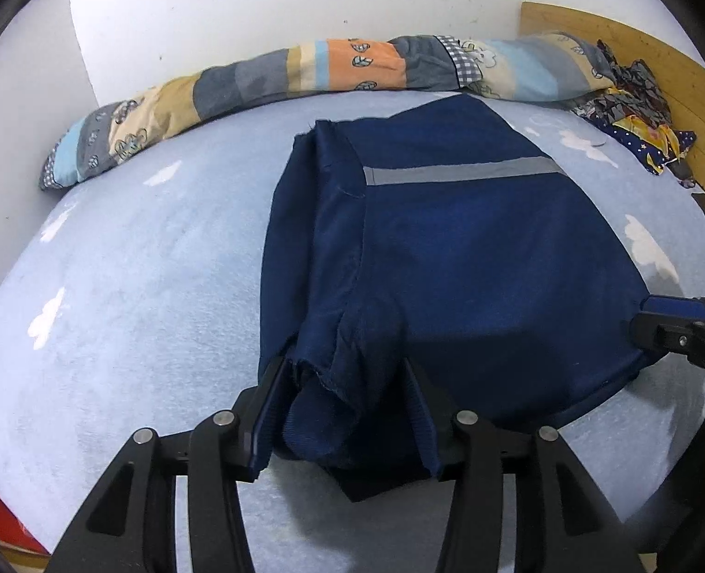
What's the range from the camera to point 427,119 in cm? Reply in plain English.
Somewhere near 24.3 centimetres.
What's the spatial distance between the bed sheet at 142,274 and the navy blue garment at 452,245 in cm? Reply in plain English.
Roughly 26.0 centimetres.
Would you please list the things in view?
Navy fabric item, light blue bedding, patchwork bundle, crumpled patterned cloth, wooden board, white wall and black gripper jaws.
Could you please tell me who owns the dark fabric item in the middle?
Sorry, the photo can't show that.
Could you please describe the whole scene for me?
Black gripper jaws are reaching over what looks like a bed, and two of them are at the near edge of a piece of dark fabric with a pale stripe. The surface beneath is light blue with white cloud-like shapes. A long patchwork bundle lies along the far side, near a white wall and a wooden board.
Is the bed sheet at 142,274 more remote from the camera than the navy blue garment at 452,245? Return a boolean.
true
